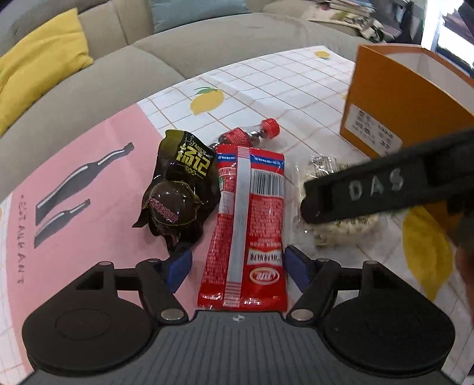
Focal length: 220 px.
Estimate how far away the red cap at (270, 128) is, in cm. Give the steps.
True size ≈ 2.1 cm
Edge pixels: (267, 118), (273, 137)
Apparent size = √((273 − 267)² + (137 − 118)²) = 20 px
Depth = focal length × true size ÷ apparent size = 220 × 2.1 ÷ 20 = 23.1 cm
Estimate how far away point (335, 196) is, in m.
0.084
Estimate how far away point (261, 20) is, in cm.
59.8
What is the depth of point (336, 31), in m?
0.622
